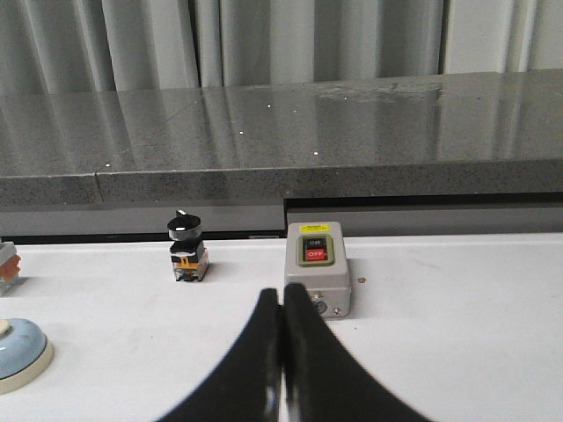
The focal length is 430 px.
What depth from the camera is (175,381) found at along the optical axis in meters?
0.341

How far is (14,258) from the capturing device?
0.470 metres

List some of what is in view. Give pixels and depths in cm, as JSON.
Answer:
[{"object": "bell", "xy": [18, 352], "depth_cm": 34.3}]

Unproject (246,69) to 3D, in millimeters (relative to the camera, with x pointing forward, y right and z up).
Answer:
(1096, -81, 333)

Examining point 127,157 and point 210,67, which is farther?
point 210,67

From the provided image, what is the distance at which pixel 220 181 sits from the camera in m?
0.505

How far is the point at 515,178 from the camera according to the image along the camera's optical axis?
0.474 meters

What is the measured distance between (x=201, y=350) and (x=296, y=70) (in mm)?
857

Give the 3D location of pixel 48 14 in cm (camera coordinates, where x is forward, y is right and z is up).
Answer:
(107.0, -56.3, 45.6)

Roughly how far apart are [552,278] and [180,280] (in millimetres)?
377

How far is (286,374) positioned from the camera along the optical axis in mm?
94

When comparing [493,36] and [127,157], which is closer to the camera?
[127,157]

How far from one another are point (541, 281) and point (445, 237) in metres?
0.112

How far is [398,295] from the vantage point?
0.419 metres

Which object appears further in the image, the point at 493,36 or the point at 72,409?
the point at 493,36

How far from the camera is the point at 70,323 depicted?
1.355ft

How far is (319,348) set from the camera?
0.266 ft

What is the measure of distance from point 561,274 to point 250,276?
12.39 inches
